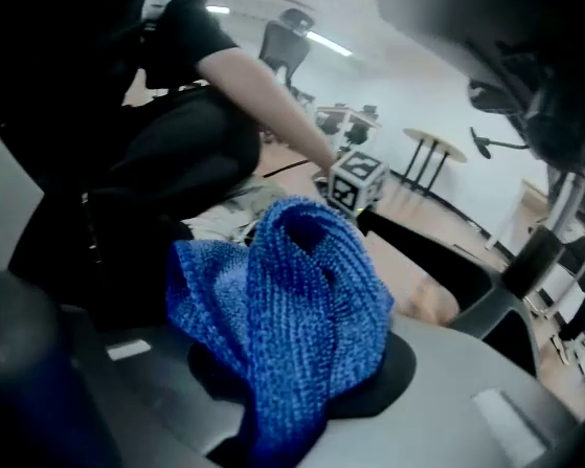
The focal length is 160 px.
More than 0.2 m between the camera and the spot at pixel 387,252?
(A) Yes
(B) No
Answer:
(A)
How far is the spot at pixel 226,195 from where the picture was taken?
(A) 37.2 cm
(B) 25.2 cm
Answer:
(B)
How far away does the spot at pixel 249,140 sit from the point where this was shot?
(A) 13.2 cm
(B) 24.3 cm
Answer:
(B)
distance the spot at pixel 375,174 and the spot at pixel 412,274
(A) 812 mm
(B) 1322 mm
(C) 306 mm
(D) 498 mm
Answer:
(C)
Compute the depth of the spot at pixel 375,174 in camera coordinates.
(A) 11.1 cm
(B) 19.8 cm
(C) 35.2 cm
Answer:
(B)
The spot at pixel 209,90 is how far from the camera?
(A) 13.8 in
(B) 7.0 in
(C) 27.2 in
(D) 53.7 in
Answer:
(B)
